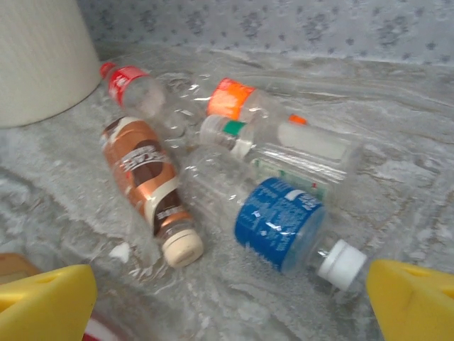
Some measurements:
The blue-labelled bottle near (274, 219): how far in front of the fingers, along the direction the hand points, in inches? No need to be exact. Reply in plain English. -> In the gripper's forward direction, the gap from the tips to the blue-labelled bottle near (274, 219) measures 4 inches.
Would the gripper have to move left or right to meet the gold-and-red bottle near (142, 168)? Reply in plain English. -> In this image, the gold-and-red bottle near (142, 168) sits on the gripper's left.
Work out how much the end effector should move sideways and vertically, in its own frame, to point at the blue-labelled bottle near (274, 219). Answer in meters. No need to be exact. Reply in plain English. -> The in-plane displacement from the gripper axis to the blue-labelled bottle near (274, 219) amounts to 0.03 meters to the right and 0.04 meters down.
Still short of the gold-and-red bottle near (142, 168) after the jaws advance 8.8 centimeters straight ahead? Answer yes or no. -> yes
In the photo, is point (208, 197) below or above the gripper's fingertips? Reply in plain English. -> Point (208, 197) appears above the gripper's fingertips in the photo.
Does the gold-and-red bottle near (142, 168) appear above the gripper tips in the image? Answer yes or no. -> Yes.
